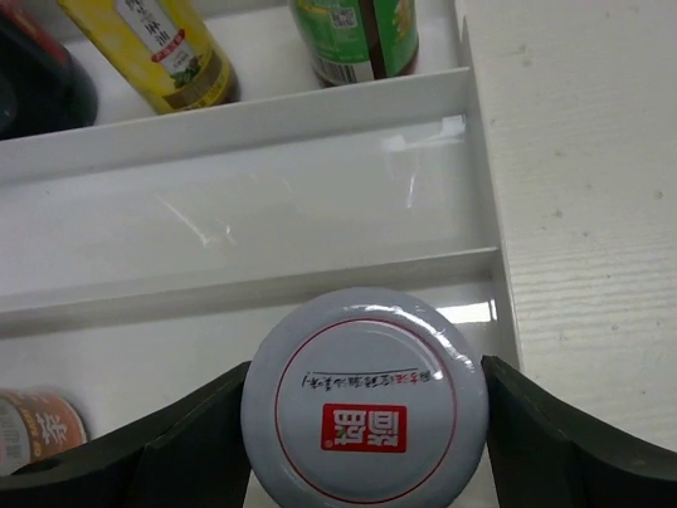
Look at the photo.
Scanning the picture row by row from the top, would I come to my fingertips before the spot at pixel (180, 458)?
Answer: yes
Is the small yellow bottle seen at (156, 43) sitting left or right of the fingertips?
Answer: left
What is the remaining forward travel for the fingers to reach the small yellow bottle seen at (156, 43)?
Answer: about 12.2 cm
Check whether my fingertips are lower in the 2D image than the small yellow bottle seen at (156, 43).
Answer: yes
